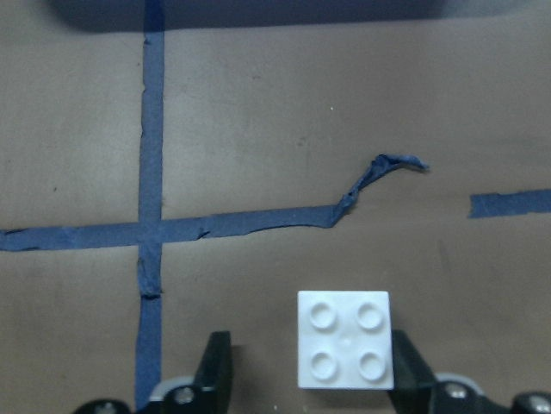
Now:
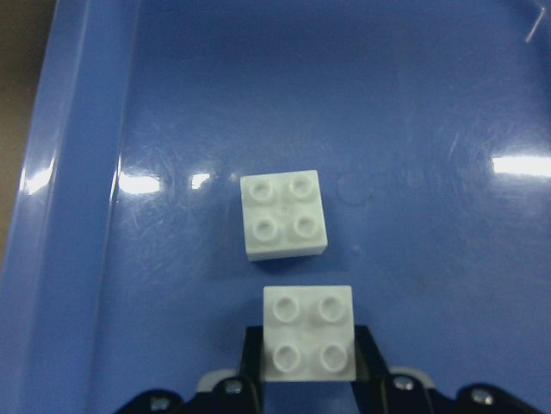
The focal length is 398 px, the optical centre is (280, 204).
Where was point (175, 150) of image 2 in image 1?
out of view
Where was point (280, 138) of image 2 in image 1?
out of view
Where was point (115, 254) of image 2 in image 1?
out of view
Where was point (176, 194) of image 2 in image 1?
out of view
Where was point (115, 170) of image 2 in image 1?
out of view
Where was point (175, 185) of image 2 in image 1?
out of view
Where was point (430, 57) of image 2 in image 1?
out of view
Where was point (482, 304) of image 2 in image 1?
out of view
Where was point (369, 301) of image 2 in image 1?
out of view
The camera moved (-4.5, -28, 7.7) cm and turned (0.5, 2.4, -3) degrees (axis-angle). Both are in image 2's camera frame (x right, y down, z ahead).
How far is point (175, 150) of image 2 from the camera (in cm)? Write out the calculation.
Match in image 1: out of view, so can't triangulate
Depth by eye: about 18.5 cm
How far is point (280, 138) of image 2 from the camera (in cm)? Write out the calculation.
Match in image 1: out of view, so can't triangulate
Depth by eye: about 18.8 cm
